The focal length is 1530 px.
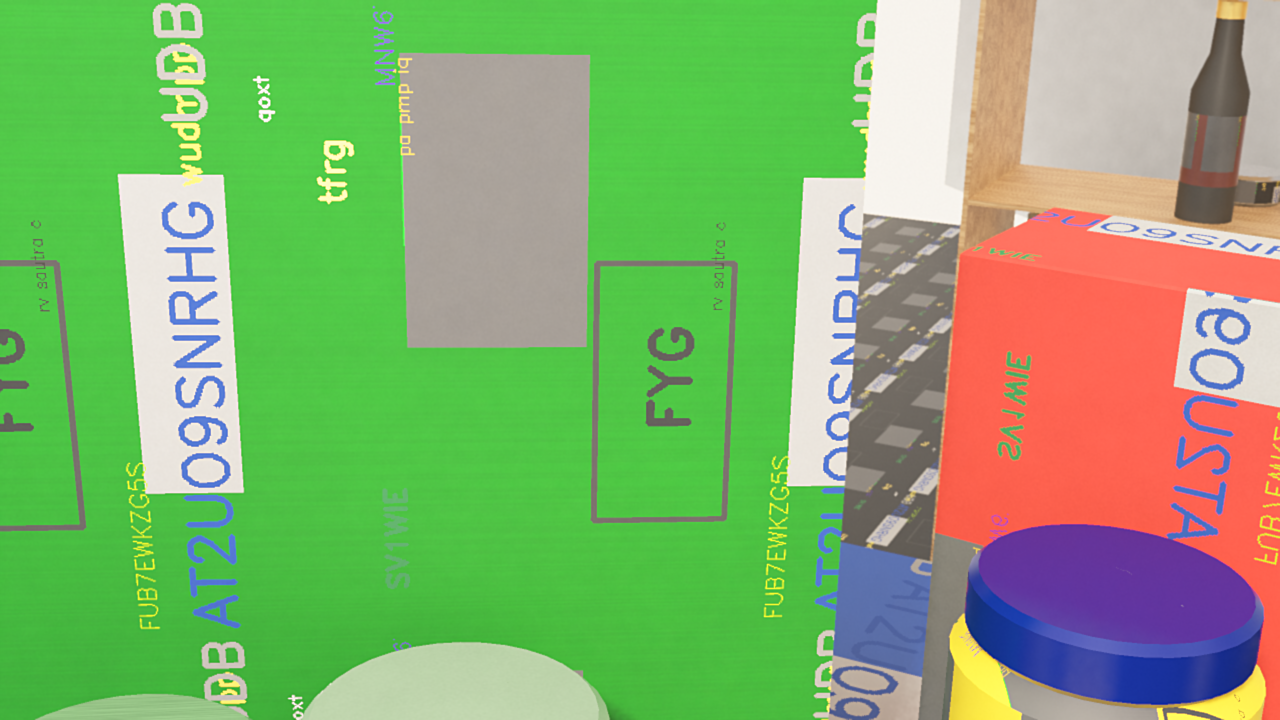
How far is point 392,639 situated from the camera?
32.4 centimetres

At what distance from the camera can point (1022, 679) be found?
1.085ft

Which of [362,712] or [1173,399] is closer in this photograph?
[362,712]

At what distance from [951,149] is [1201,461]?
16.969 ft

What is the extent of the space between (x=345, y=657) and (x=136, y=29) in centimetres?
13.4

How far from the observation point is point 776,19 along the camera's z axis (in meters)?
0.29

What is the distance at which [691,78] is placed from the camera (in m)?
0.29

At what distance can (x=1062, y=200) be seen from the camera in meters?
1.74

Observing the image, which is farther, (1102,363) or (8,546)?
(1102,363)

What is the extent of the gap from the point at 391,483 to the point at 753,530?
7.6cm

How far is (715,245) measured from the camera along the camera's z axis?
0.30m

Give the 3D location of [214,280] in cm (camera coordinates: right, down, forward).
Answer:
(-8.2, -1.5, 29.6)

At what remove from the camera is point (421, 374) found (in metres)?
0.31

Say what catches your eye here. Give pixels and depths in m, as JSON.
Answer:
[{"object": "jar", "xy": [1103, 631], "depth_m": 0.320}]

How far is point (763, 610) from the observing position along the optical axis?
32.9cm

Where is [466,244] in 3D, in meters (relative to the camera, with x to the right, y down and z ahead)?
(-0.034, -0.023, 0.298)

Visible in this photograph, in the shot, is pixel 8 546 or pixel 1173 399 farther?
pixel 1173 399

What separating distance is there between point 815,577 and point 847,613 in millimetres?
255
